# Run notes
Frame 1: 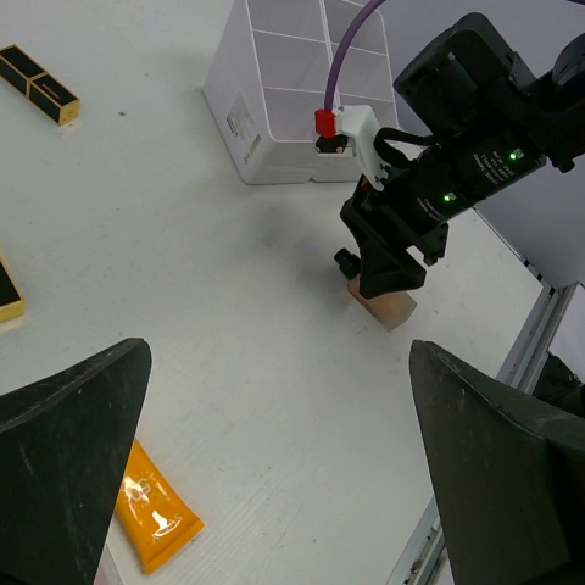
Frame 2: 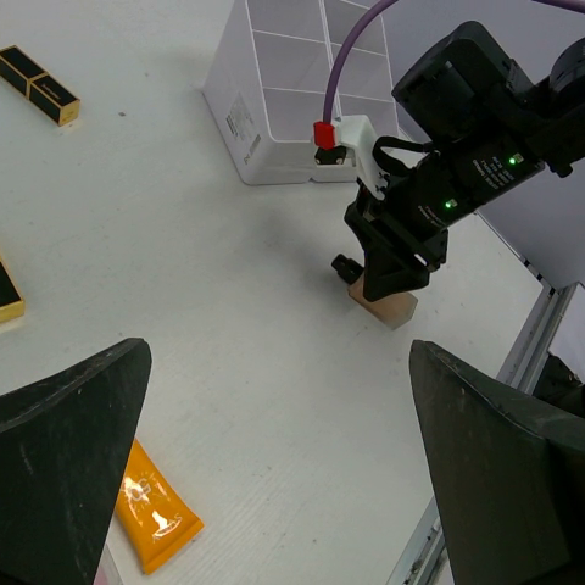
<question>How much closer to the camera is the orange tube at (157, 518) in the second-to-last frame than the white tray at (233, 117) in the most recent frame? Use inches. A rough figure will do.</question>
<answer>7</answer>
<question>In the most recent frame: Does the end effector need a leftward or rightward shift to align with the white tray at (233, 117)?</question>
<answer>left</answer>
